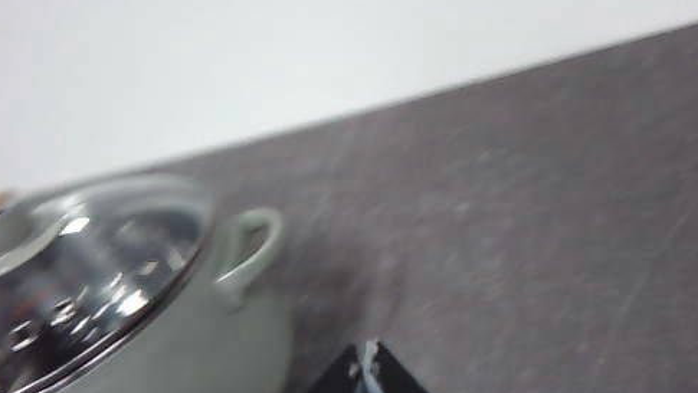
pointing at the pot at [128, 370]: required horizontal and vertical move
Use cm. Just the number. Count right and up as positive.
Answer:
(-11.9, -11.0)
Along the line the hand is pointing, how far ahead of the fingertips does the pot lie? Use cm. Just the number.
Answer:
16.6
